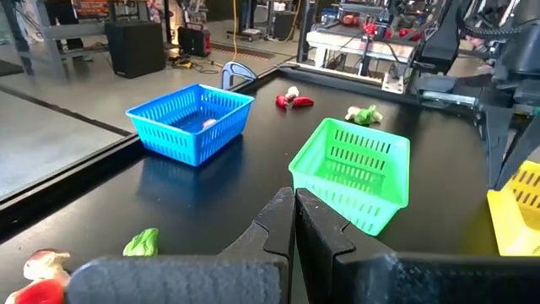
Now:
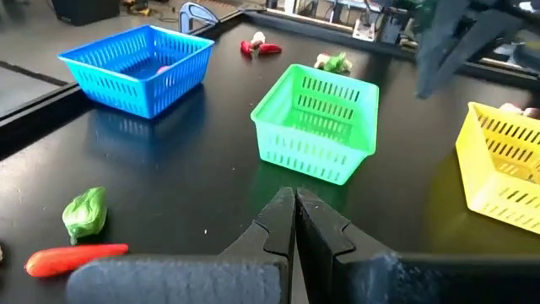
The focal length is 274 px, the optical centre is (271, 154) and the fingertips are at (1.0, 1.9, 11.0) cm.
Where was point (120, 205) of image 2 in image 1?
[168, 244]
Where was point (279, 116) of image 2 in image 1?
[313, 166]
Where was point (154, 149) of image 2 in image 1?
[199, 194]
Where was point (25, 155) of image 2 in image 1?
[92, 197]
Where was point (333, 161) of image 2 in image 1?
[366, 212]
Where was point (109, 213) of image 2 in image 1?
[159, 251]
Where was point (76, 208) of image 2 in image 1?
[134, 246]
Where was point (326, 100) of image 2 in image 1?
[358, 152]
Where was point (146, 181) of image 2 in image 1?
[191, 223]
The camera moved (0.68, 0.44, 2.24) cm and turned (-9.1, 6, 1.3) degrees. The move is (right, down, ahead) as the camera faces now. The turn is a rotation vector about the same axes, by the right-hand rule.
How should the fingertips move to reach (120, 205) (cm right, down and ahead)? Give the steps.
Match in image 1: (168, 244)
Lens distortion: small, but the shift is too small to rely on once the turn is undone
Estimated depth ≈ 21.8 cm
Right of the camera ≈ -12.2 cm
Down from the camera ≈ 4.1 cm
Offset = (right, down, depth) − fingertips = (-12.2, 4.1, 21.8) − (1.0, 1.9, 11.0) = (-13.2, 2.2, 10.8) cm
Between the fingers? no
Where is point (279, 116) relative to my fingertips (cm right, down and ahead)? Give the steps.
Match in image 1: (313, 166)
Lens distortion: small
Corrected for the turn = (313, 166) rotated by (9.1, -6, -1.3) degrees = (284, 122)
Parallax in y = 122 − 116 = 6 px, too small to triangulate
Estimated depth ≈ 32.9 cm
Right of the camera = (x − centre x) × depth / focal length = (279 − 271) × 32.9 / 274 = 1.0 cm
Down from the camera = (y − centre y) × depth / focal length = (116 − 154) × 32.9 / 274 = -4.6 cm
Offset = (right, down, depth) − fingertips = (1.0, -4.6, 32.9) − (1.0, 1.9, 11.0) = (0.0, -6.5, 21.9) cm
Between the fingers? no
